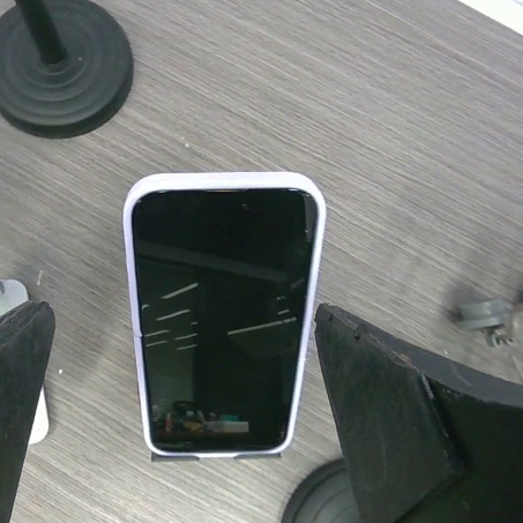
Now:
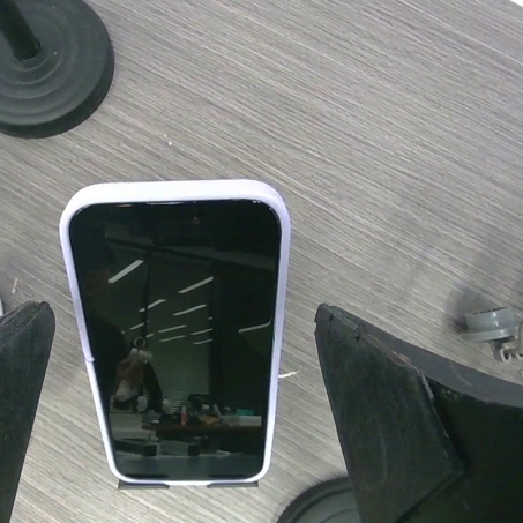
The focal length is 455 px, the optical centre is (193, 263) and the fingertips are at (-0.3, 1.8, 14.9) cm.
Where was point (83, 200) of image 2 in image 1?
[147, 187]
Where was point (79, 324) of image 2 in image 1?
[132, 305]
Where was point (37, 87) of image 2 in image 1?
[62, 90]
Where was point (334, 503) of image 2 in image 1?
[340, 481]
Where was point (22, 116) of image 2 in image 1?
[47, 117]
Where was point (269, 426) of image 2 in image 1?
[295, 399]
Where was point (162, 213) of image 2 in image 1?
[215, 200]
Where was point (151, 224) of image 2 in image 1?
[204, 212]
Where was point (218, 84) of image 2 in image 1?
[232, 91]
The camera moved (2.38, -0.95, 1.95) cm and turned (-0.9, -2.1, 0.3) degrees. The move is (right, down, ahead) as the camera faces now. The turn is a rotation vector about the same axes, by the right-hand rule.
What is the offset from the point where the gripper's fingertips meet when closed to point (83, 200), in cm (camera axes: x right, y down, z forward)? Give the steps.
Match in image 1: (147, 187)
Lens distortion: small
With the camera's turn undone = (147, 187) rotated by (0.9, 2.1, -0.3) degrees = (163, 180)
Parallax in x = 163 - 83 = 80 px
Pixels from centre = 163 - 193 = -30 px
Depth = (focal length * move right - pixels from centre * move ahead) / parallax = (455 * 2.38 - (-30) * 1.95) / 80 = (1082.9 - (-58.5)) / 80 = 1141.4 / 80 = 14.3 cm
Right of the camera = (x - centre x) * depth / focal length = (83 - 193) * 14.3 / 455 = -3.5 cm
Down from the camera = (y - centre y) * depth / focal length = (200 - 263) * 14.3 / 455 = -2.0 cm
From the fingertips = (right, down, depth) - fingertips = (-3.5, -2.0, 14.3) - (-0.3, 1.8, 14.9) = (-3.2, -3.8, -0.6) cm
If I closed now, would that point be between the fingertips? no
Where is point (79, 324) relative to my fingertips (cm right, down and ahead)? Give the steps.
Match in image 1: (132, 305)
Lens distortion: small
With the camera's turn undone = (132, 305) rotated by (0.9, 2.1, -0.3) degrees = (149, 298)
Parallax in x = 149 - 79 = 70 px
Pixels from centre = 149 - 193 = -44 px
Depth = (focal length * move right - pixels from centre * move ahead) / parallax = (455 * 2.38 - (-44) * 1.95) / 70 = (1082.9 - (-85.8)) / 70 = 1168.7 / 70 = 16.7 cm
Right of the camera = (x - centre x) * depth / focal length = (79 - 193) * 16.7 / 455 = -4.2 cm
Down from the camera = (y - centre y) * depth / focal length = (324 - 263) * 16.7 / 455 = 2.2 cm
From the fingertips = (right, down, depth) - fingertips = (-4.2, 2.2, 16.7) - (-0.3, 1.8, 14.9) = (-3.9, 0.4, 1.8) cm
If I closed now, would that point be between the fingertips? maybe
